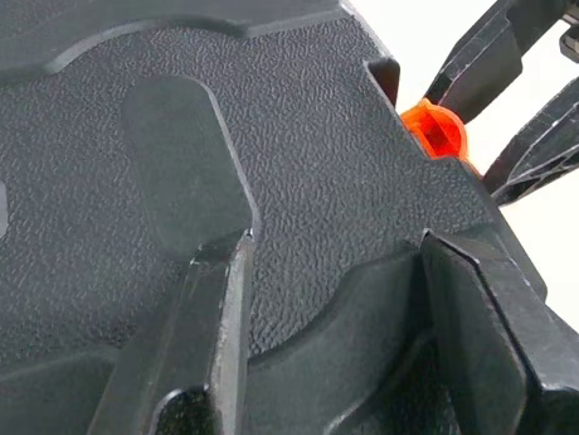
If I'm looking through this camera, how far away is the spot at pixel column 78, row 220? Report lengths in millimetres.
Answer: 106 millimetres
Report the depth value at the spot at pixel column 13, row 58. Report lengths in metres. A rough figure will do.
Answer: 0.13 metres
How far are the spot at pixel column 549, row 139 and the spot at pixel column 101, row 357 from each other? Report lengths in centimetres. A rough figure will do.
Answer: 12 centimetres
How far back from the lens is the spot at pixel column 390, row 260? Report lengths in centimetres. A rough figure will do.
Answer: 10 centimetres
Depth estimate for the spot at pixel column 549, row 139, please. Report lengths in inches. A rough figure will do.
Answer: 5 inches
